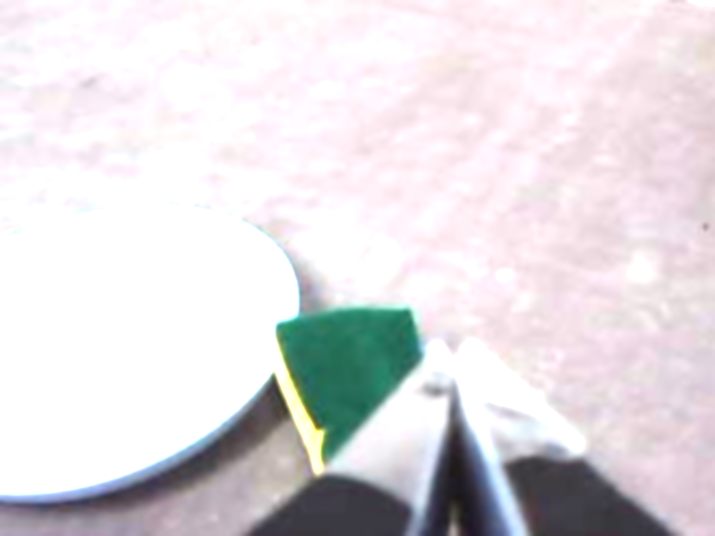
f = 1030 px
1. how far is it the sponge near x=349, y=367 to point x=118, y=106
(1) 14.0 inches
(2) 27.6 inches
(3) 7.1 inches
1
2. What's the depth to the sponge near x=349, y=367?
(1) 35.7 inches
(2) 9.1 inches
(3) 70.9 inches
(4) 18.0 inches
4
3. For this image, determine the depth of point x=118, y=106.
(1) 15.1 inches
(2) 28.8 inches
2
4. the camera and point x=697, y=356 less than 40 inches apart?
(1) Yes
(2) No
1
